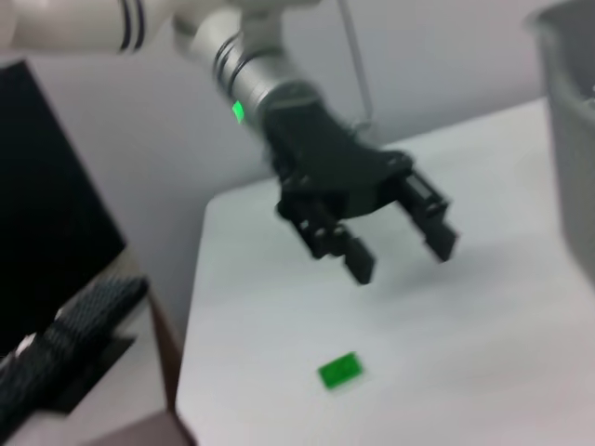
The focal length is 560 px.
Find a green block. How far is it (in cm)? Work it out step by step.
Position in the image: (338, 370)
Endpoints: (321, 380), (360, 361)
Size in the image = sqrt((360 - 321)**2 + (380 - 361)**2) = 43 px
Real size ~ 3.2 cm
Depth = focal length * real size / size in the image = 560 * 3.2 / 43 = 41.7 cm
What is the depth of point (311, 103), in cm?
41.4
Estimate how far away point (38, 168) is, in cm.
77.7
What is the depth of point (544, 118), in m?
0.682
